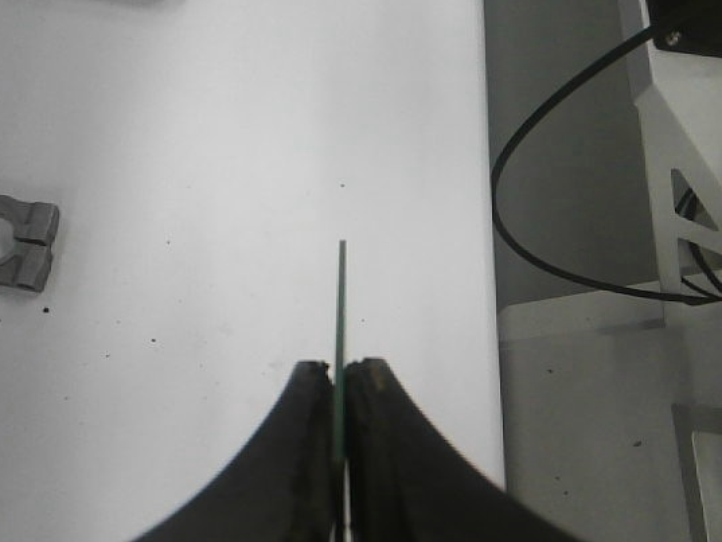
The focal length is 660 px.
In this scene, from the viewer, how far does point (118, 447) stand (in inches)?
11.00

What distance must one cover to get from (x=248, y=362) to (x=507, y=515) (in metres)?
0.242

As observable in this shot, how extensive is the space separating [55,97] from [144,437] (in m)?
0.176

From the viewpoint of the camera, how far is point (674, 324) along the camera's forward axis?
0.574 metres

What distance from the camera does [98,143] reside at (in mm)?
325

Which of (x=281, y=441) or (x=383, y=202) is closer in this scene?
(x=281, y=441)

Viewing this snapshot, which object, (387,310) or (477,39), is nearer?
(387,310)

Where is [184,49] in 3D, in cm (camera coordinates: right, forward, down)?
(-9.6, 35.4, -12.1)

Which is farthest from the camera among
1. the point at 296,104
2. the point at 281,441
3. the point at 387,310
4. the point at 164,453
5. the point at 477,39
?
the point at 477,39

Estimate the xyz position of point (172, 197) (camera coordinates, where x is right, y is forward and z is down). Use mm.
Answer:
(-93, 323, -37)

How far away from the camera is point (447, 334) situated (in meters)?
0.330

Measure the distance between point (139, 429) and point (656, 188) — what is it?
38.0 cm

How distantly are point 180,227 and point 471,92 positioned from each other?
18.6 cm

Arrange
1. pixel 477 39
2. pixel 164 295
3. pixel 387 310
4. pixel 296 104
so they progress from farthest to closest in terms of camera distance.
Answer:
pixel 477 39
pixel 296 104
pixel 387 310
pixel 164 295

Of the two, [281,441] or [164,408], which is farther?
[164,408]

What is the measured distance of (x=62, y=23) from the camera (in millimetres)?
343

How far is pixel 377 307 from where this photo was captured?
1.072 feet

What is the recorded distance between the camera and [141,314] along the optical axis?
300 millimetres

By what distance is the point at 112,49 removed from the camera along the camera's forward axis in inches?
13.56

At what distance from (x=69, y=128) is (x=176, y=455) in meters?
0.169

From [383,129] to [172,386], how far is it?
177mm

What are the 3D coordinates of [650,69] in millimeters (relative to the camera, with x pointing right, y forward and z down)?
(181, 422, -127)

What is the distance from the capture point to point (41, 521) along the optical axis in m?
0.264
